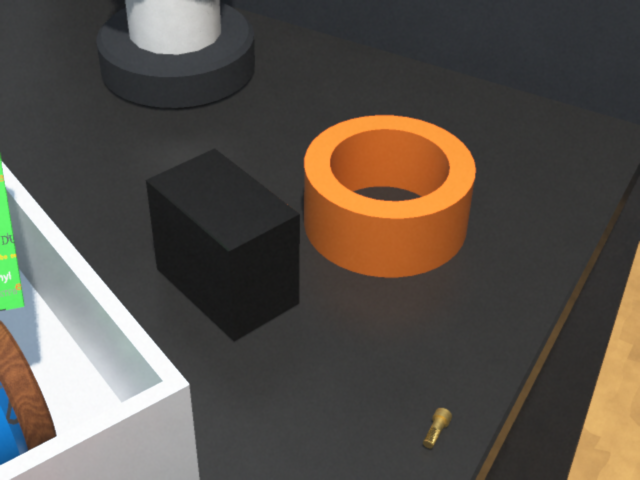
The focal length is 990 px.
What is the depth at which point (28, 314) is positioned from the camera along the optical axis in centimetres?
58.6

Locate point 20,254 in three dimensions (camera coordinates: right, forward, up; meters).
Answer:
(-0.180, 0.597, -0.009)

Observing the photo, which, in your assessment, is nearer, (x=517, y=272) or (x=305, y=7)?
(x=517, y=272)

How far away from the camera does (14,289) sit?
491mm

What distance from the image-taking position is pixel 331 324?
588 mm

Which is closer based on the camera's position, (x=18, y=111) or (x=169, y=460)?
(x=169, y=460)

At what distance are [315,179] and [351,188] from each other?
0.07 m

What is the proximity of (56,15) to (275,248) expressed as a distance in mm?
419

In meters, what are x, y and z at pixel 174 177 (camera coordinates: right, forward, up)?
(-0.084, 0.575, 0.036)

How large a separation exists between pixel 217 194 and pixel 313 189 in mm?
72

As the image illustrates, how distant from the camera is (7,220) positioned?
0.49m

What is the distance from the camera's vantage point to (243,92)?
775 millimetres

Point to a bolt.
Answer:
(437,426)

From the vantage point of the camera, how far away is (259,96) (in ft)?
2.53

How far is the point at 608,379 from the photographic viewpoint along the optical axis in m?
1.45

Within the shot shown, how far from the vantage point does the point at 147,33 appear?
74.2cm

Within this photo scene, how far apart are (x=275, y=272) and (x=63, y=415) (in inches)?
5.49
